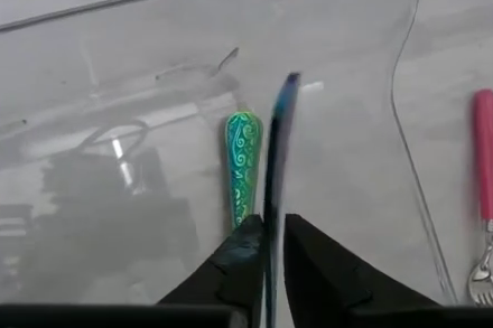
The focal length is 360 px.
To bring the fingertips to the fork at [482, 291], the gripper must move seventeen centimetres to the right, twelve centimetres down and twelve centimetres forward.
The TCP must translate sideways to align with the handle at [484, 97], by seventeen centimetres to the right.
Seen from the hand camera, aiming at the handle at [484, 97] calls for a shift up.
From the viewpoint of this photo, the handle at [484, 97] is twenty-six centimetres away.
